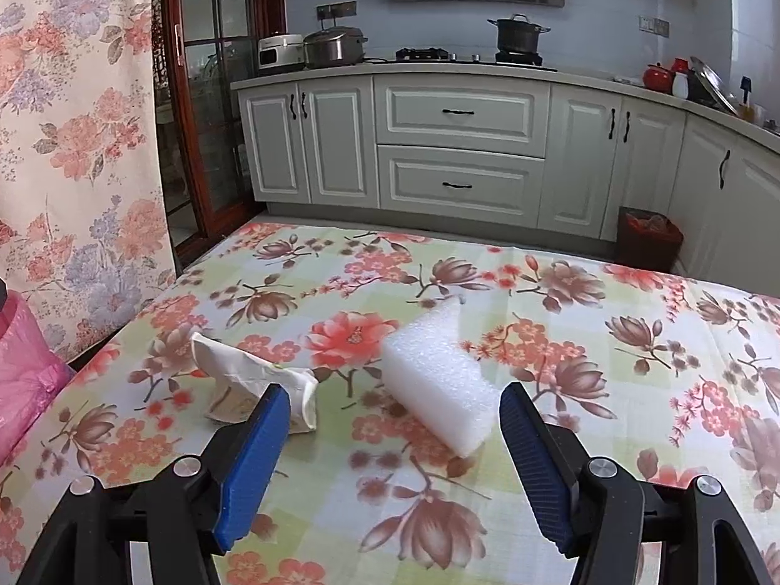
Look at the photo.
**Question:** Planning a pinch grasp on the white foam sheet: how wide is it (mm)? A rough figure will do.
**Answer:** 53 mm

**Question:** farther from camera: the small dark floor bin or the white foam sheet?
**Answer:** The small dark floor bin

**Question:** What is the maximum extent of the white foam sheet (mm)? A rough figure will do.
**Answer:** 92 mm

